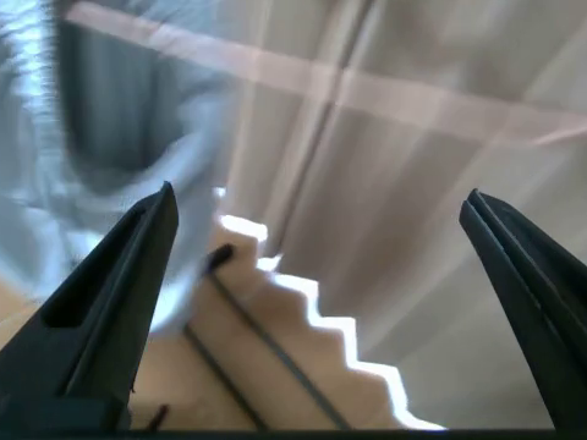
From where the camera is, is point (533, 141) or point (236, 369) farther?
point (236, 369)

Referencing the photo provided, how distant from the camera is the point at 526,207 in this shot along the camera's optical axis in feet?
1.88

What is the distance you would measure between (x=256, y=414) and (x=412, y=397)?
1.350ft

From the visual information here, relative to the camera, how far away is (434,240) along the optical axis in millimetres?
725

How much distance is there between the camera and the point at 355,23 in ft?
1.90

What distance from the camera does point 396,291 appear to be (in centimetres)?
87.0

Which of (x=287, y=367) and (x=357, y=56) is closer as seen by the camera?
(x=357, y=56)

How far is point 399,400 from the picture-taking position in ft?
3.43

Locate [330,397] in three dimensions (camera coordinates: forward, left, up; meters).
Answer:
(1.008, -0.095, -0.454)

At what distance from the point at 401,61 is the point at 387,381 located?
32.49 inches

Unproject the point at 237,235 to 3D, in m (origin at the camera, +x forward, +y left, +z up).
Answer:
(1.202, 0.168, -0.046)

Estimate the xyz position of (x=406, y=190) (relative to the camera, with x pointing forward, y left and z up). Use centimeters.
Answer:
(69.8, -19.9, 5.3)

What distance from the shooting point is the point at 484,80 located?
1.697ft

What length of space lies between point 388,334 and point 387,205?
15.14 inches

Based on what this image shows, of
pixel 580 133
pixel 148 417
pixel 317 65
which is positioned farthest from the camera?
pixel 148 417

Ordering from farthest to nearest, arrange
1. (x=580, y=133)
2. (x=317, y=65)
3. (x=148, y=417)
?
(x=148, y=417), (x=317, y=65), (x=580, y=133)

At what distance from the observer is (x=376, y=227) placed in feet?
2.62

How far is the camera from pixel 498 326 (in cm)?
73.8

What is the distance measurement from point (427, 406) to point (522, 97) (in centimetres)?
81.2

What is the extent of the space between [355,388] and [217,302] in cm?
43.0

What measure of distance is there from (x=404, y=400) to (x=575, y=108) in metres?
0.85

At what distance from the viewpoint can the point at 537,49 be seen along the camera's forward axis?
18.14 inches
